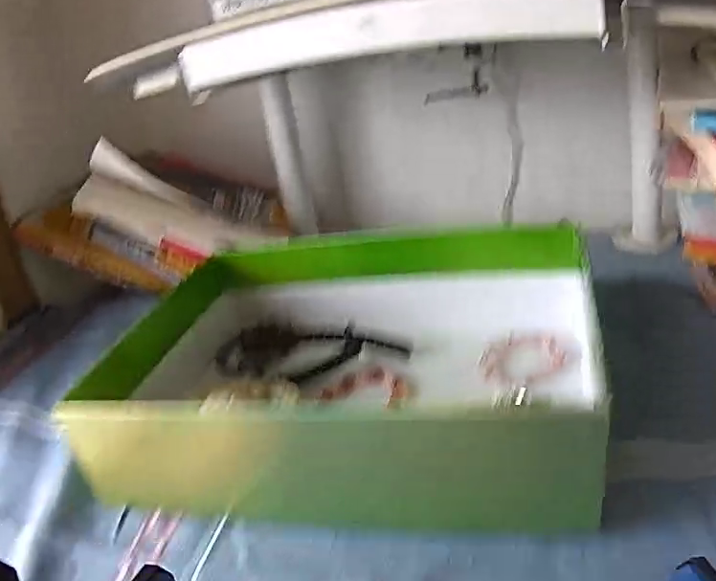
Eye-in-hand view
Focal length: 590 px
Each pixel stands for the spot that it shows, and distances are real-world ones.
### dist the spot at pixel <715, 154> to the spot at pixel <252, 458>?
320 millimetres

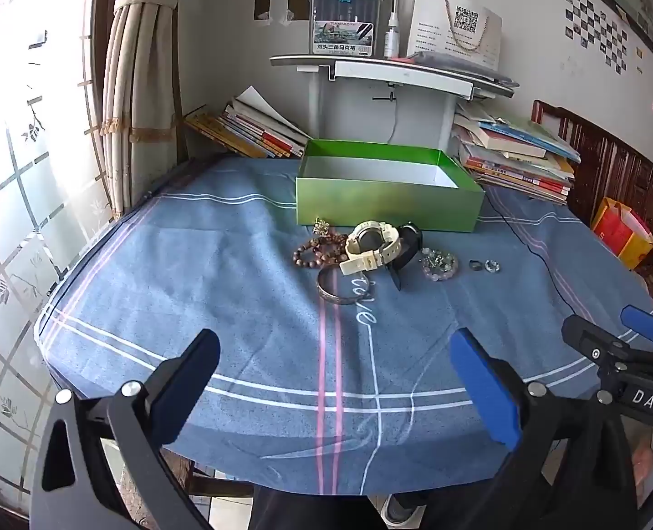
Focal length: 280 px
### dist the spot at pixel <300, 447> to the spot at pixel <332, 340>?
103 millimetres

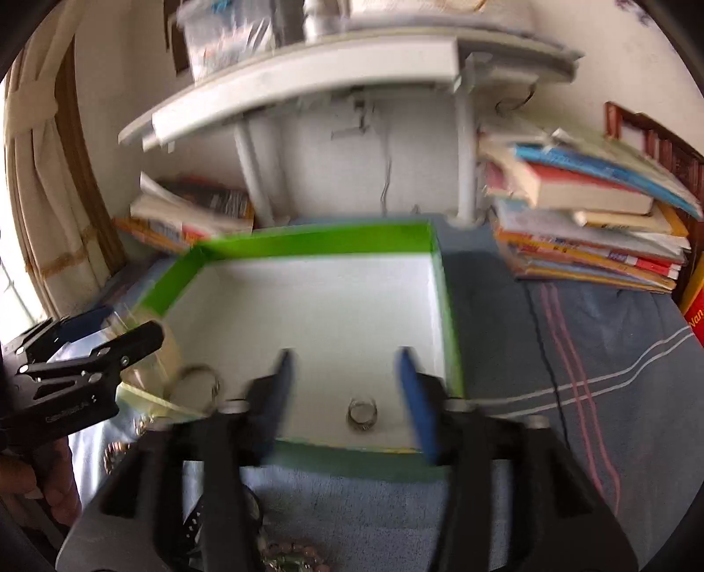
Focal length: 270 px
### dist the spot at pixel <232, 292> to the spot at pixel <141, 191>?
419 millimetres

